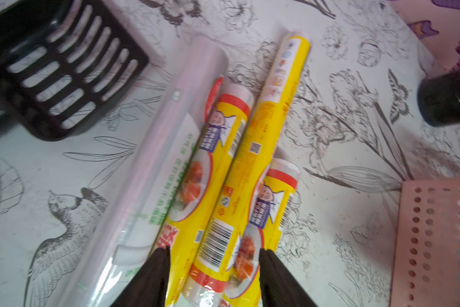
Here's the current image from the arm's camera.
between the plastic wrap located at (119, 247) and the shallow pink perforated plastic basket located at (426, 275), the one farther from the fingertips is the shallow pink perforated plastic basket.
In terms of distance from the viewer, the shallow pink perforated plastic basket located at (426, 275) is, compared with the long yellow plastic-wrap roll located at (210, 271), farther.
Measured against the long yellow plastic-wrap roll located at (210, 271), the shallow pink perforated plastic basket located at (426, 275) falls to the right in the image.
Gripper direction (vertical, image) to get closer to the long yellow plastic-wrap roll located at (210, 271): down.
